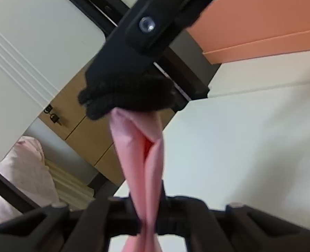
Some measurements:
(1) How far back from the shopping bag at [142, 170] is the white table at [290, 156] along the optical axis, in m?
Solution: 0.100 m farther.
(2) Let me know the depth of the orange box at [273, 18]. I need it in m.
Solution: Roughly 0.311 m from the viewpoint.
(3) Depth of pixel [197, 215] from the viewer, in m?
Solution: 0.089 m, roughly.
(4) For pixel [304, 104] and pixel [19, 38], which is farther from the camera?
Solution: Pixel [19, 38] is further away.
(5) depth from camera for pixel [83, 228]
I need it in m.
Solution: The camera is 0.077 m from pixel [83, 228].
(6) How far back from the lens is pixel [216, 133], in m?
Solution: 0.317 m or so.
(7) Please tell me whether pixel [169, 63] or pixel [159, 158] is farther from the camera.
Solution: Pixel [169, 63] lies farther out.
